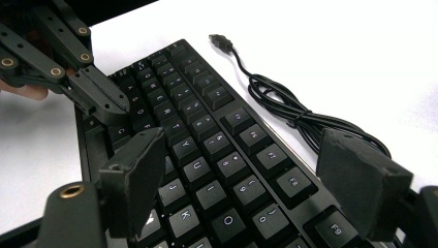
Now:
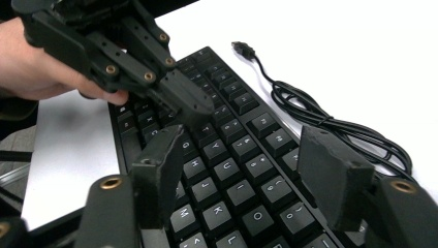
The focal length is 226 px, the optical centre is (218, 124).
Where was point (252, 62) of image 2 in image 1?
[229, 55]
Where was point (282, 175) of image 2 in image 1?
[256, 174]
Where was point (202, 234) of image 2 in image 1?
[168, 242]
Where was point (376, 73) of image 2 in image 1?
[355, 66]
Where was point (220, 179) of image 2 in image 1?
[189, 180]
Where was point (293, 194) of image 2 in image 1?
[268, 195]
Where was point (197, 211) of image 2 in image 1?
[164, 216]
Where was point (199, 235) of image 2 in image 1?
[164, 243]
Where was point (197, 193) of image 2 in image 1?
[164, 197]
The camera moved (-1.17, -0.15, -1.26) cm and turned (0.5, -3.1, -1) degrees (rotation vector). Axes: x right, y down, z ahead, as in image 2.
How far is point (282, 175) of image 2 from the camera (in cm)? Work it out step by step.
Same point in image 1: (256, 174)
Lens distortion: small
Corrected for the turn = (256, 174) rotated by (-0.5, 3.1, 1) degrees = (268, 177)
Shift in x = 268 - 282 = -14 px
Pixels from centre = 268 - 218 = 50 px
Depth = (focal length * move right - pixels from centre * move ahead) / shift = (226 * (-1.17) - 50 * (-1.26)) / (-14) = (-264.42 - (-63)) / (-14) = -201.42 / (-14) = 14.4 cm
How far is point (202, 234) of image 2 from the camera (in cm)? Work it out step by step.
Same point in image 1: (168, 242)
Lens distortion: small
Corrected for the turn = (168, 242) rotated by (-0.5, 3.1, 1) degrees = (178, 242)
Shift in x = 178 - 202 = -24 px
Pixels from centre = 178 - 218 = -40 px
Depth = (focal length * move right - pixels from centre * move ahead) / shift = (226 * (-1.17) - (-40) * (-1.26)) / (-24) = (-264.42 - 50.4) / (-24) = -314.82 / (-24) = 13.1 cm
